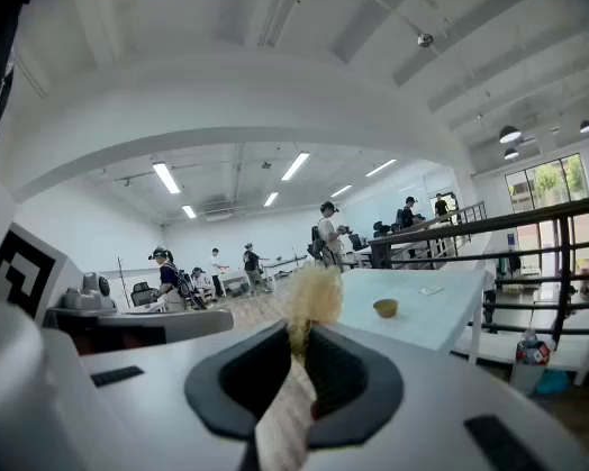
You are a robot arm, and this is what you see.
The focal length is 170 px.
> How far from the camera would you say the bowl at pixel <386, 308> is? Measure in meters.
0.650 meters
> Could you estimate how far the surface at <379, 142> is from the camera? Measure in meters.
1.872 meters
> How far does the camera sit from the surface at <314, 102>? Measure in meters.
1.483 meters
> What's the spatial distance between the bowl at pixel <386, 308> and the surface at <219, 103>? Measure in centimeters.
178.0 centimeters
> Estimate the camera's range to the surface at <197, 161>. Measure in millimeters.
3050 millimeters
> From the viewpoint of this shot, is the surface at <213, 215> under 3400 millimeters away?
nope
